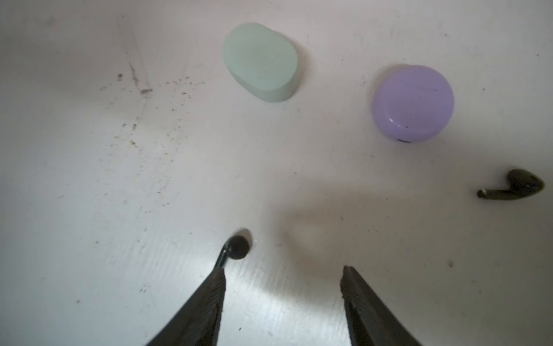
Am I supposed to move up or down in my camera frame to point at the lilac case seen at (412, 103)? The answer is up.
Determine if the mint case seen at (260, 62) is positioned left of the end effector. yes
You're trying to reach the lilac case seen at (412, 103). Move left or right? That's right.
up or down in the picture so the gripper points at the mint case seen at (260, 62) Go up.
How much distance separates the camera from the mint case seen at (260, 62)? 136 millimeters, roughly.
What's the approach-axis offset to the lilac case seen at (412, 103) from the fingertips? The lilac case seen at (412, 103): 68 millimeters.
